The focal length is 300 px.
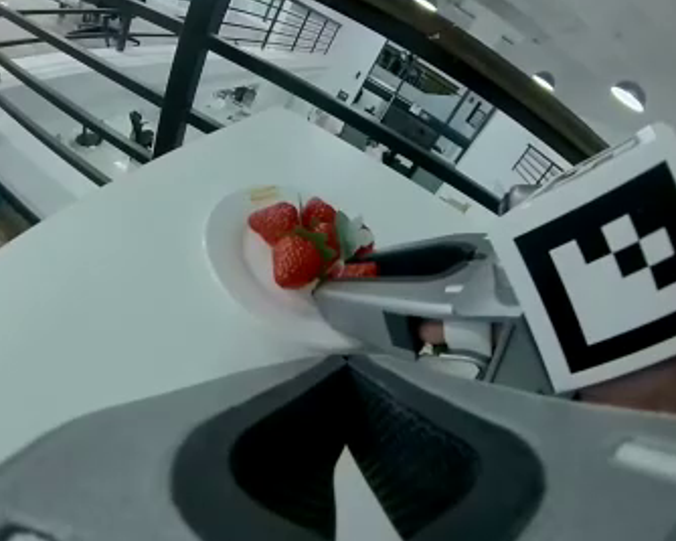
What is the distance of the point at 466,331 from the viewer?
0.13m

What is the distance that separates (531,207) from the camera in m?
0.09

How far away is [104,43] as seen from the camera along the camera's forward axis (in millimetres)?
1603

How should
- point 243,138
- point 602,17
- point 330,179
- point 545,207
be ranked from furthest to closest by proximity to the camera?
point 602,17, point 330,179, point 243,138, point 545,207

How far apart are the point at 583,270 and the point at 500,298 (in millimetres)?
35

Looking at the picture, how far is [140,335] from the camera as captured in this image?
5.53 inches

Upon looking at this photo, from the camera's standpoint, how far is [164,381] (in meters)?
0.13

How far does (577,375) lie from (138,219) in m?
0.25

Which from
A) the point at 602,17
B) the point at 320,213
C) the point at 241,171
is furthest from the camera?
the point at 602,17

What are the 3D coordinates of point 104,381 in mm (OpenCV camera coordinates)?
(-103, 54, 119)

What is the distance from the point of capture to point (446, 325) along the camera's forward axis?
0.13 m

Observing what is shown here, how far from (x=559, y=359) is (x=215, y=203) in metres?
0.23

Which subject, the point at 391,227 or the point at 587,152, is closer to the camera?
the point at 391,227

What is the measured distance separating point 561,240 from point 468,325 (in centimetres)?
5.4

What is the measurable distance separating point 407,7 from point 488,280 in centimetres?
51.1

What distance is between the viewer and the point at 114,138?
0.69 meters

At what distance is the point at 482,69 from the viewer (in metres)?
0.42

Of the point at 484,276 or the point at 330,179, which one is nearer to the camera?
the point at 484,276

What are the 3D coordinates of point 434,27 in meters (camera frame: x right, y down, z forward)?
(0.162, -0.399, 0.395)

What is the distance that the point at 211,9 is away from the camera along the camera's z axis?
0.45 meters

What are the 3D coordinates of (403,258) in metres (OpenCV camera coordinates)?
(0.043, -0.007, 0.198)

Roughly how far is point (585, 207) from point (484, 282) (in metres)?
0.05

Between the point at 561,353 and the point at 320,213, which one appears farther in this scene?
the point at 320,213
